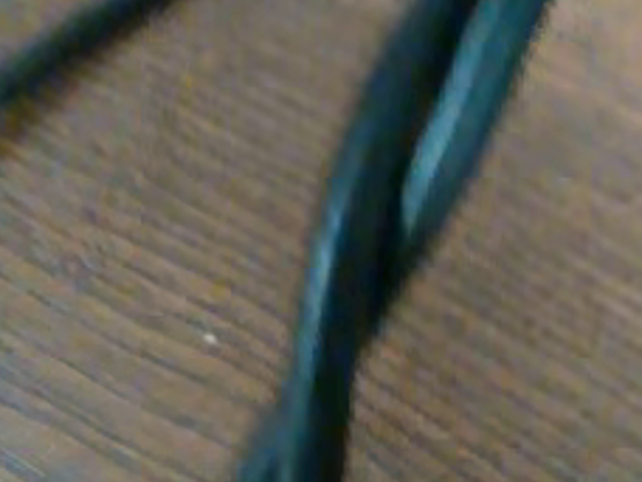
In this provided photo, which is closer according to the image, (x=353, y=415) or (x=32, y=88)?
(x=353, y=415)

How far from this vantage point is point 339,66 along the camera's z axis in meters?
0.15

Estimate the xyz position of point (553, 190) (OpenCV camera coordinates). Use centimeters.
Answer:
(3.6, -0.8, 14.3)

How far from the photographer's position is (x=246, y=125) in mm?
151

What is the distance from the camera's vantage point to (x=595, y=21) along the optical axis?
15.0 centimetres

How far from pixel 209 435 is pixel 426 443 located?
33mm

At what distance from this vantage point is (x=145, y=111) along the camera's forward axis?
15.4cm

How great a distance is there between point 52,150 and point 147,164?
17 mm

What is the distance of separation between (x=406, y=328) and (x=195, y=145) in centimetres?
4.6

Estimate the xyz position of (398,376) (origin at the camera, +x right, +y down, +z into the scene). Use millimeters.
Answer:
(12, 20, 137)

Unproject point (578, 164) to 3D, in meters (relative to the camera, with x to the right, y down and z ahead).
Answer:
(0.040, -0.012, 0.143)

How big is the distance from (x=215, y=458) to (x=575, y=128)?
0.08 meters

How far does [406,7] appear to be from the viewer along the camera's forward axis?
0.15 m

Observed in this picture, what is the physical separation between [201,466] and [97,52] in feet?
0.24

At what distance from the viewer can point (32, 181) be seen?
15.2 centimetres

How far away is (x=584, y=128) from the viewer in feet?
0.47

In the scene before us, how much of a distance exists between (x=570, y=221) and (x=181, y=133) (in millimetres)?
64

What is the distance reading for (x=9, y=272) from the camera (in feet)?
0.49

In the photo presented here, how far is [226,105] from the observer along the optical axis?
0.500 ft
